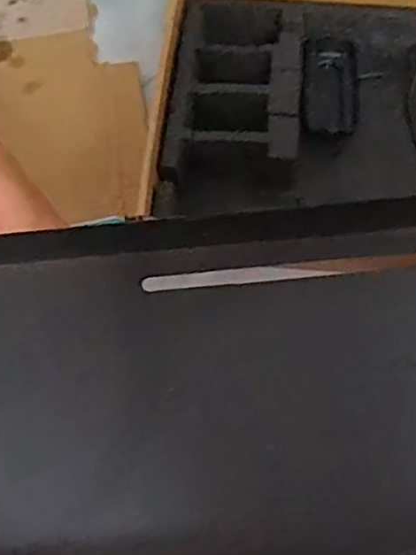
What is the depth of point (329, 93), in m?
0.607
